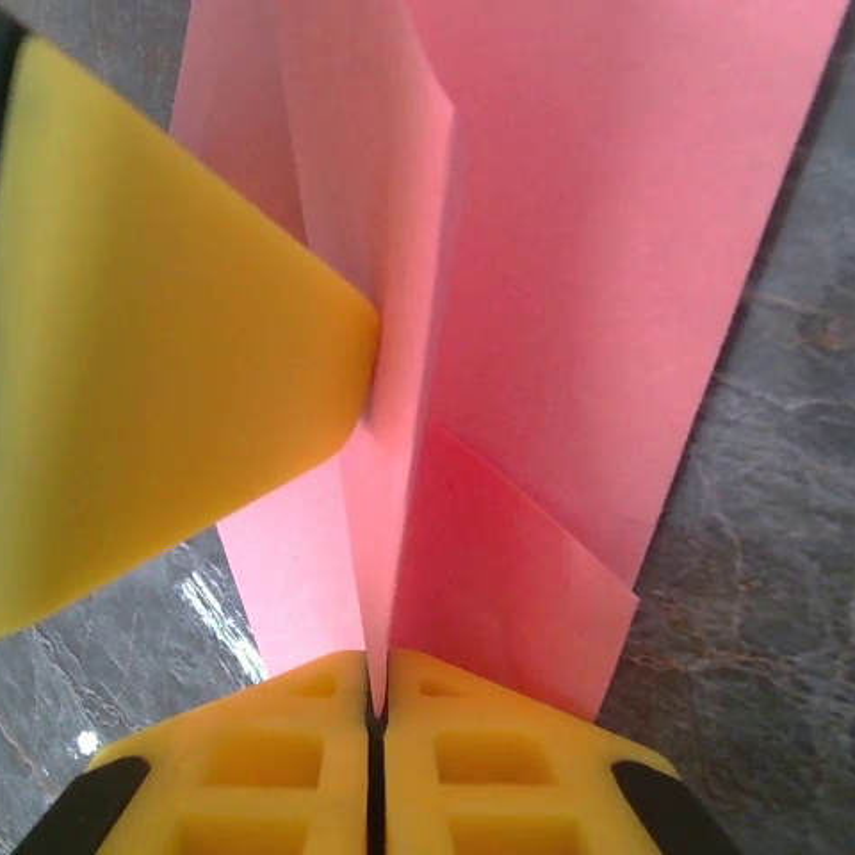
Operator: Based on the wrist camera, what up or down move of the end effector aligns it with the salmon-pink paper sheet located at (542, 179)?
1. up by 6.3 cm
2. down by 6.3 cm
Robot: 1
Operator: With respect to the gripper, is the salmon-pink paper sheet located on the left or on the right?
1. right
2. left
Robot: 1
Operator: distance from camera to the salmon-pink paper sheet?
1. 15.2 cm
2. 7.9 cm
3. 2.1 cm
4. 4.1 cm
Robot: 2
